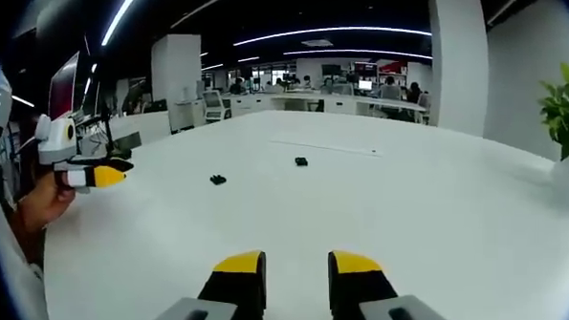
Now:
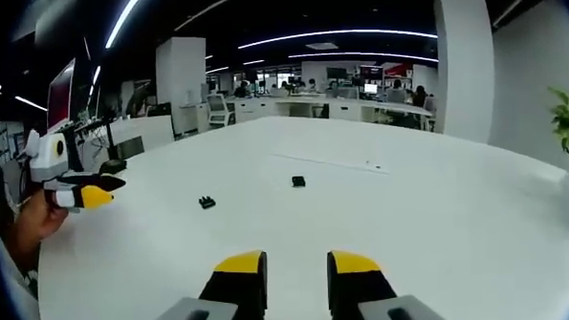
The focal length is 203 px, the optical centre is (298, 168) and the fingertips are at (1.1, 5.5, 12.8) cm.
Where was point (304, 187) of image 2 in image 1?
[307, 167]
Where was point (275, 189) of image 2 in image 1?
[277, 173]
